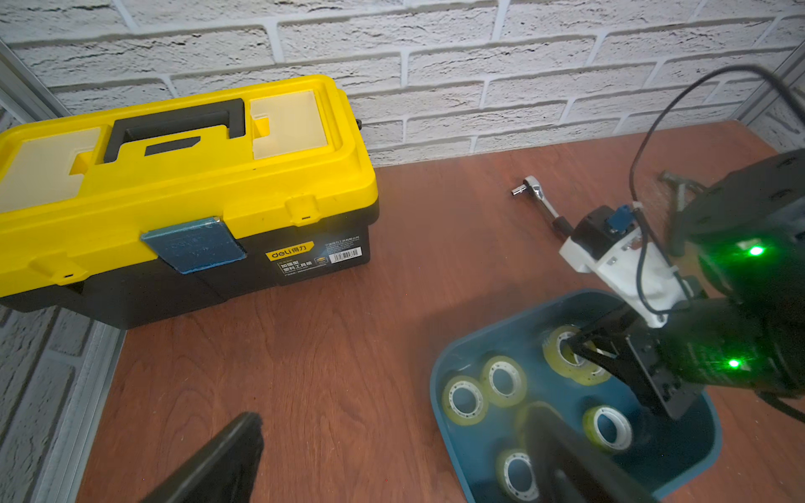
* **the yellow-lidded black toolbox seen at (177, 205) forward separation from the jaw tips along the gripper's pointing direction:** 7 in
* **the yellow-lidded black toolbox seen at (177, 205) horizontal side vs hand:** left
